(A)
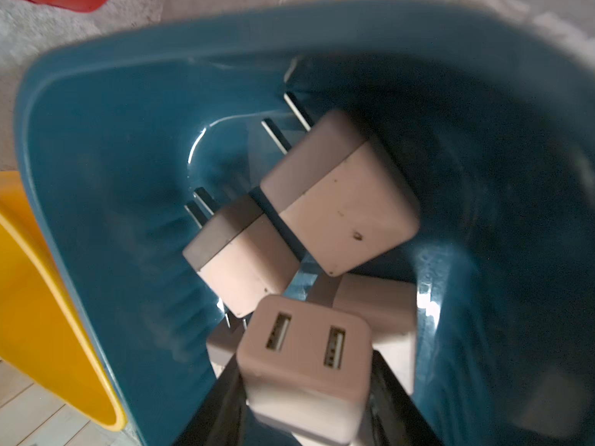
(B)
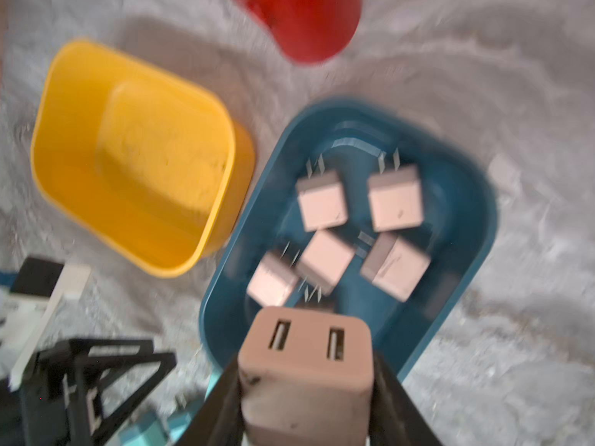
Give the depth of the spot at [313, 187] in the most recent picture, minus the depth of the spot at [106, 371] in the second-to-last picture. 117 mm
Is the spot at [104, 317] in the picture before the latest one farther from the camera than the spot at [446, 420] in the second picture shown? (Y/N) N
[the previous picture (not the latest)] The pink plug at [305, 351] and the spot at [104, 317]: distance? 91 mm
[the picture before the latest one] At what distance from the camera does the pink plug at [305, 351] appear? 80 mm
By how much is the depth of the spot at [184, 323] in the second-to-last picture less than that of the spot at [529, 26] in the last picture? 41 mm
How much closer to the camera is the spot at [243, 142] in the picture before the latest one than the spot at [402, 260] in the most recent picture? 88 mm
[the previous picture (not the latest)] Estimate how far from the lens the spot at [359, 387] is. 72 mm
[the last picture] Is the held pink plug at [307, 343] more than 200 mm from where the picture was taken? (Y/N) N
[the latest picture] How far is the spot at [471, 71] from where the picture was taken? 211 mm
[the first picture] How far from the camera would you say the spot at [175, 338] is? 149 mm
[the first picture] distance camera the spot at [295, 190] 90 mm
